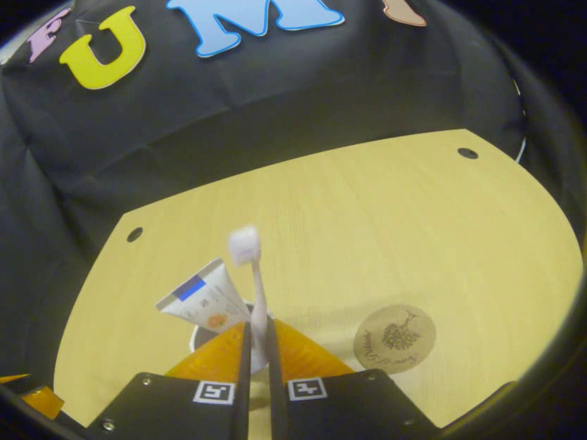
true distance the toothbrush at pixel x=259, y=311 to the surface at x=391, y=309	0.167 metres
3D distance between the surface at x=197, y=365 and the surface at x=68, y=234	0.971 metres
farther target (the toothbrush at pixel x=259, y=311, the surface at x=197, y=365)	the toothbrush at pixel x=259, y=311
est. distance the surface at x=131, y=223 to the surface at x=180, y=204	0.175 metres
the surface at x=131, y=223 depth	0.545 metres
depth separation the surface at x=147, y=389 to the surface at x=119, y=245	0.420 metres
